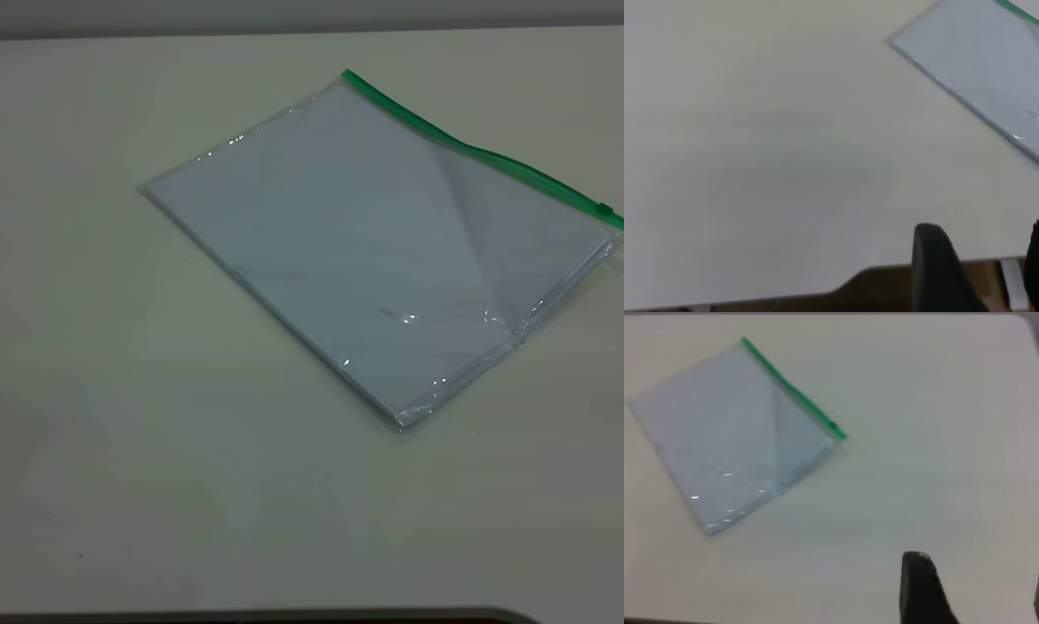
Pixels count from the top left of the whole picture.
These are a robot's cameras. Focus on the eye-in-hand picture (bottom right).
I'm about to grab the bag at <728, 436>. How wide is it? Round it.

9 inches

